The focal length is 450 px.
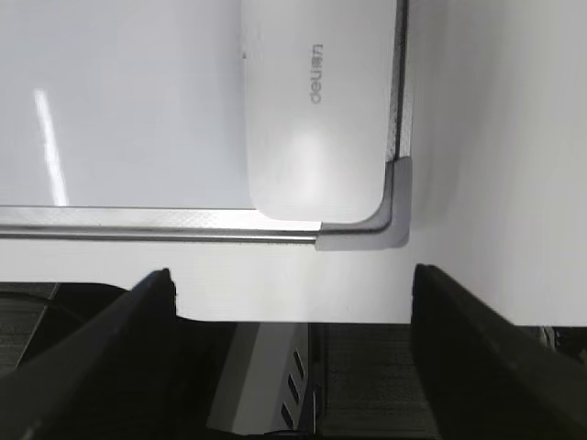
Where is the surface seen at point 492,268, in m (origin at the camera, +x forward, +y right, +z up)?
(0.257, 0.111, -0.037)

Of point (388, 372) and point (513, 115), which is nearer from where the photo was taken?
point (513, 115)

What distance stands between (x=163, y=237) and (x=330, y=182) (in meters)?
0.10

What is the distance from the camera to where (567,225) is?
248mm

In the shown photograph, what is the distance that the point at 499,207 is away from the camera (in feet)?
0.81

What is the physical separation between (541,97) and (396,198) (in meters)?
0.09

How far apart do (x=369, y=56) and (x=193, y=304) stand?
0.573ft

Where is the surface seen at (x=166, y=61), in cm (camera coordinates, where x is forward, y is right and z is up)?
(23.2, -6.6, 7.3)

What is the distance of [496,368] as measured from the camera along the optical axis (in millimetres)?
75

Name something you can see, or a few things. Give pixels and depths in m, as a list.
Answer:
- eraser (313, 101): 0.210 m

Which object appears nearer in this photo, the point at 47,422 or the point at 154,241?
the point at 47,422

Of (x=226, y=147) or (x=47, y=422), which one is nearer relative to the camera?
(x=47, y=422)

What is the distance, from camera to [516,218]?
0.814ft

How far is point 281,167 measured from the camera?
21.7 centimetres

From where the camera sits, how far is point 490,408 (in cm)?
7.7

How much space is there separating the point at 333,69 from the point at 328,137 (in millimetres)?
31

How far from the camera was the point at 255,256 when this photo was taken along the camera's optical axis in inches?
10.33

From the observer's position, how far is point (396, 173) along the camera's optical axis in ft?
0.76
